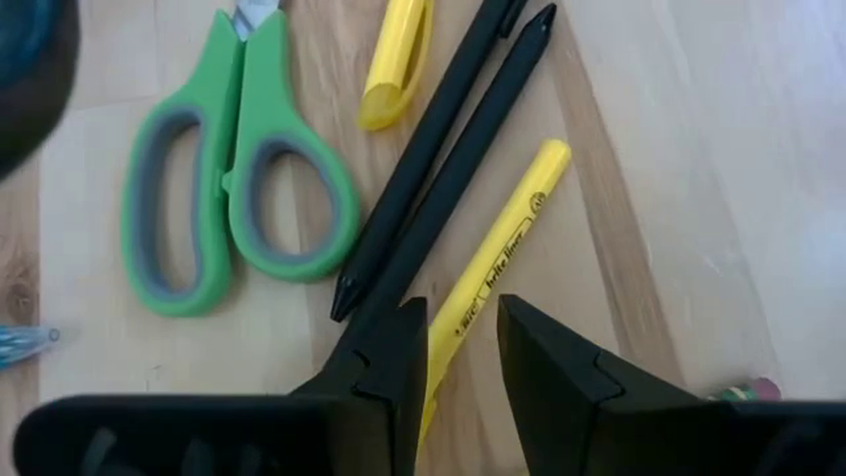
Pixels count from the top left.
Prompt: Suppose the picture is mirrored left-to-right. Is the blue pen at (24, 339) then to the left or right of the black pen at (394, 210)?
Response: Right

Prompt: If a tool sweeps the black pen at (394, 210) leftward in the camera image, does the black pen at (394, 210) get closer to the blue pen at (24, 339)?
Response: Yes

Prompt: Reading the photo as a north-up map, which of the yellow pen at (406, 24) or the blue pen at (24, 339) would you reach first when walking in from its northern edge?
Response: The yellow pen

